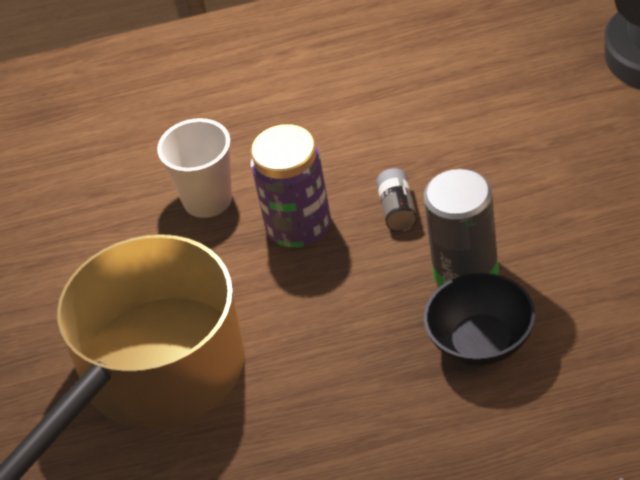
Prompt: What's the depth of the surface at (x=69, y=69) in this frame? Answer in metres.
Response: around 2.10 m

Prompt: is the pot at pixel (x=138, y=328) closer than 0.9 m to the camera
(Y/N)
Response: N

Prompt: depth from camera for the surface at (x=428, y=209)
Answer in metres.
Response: around 1.72 m

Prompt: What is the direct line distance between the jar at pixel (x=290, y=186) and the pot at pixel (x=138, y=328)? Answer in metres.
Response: around 0.21 m

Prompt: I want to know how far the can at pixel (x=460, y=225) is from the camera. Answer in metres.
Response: around 1.71 m

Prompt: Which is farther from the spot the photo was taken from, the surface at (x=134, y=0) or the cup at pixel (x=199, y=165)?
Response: the surface at (x=134, y=0)

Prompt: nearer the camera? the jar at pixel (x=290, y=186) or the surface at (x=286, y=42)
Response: the jar at pixel (x=290, y=186)

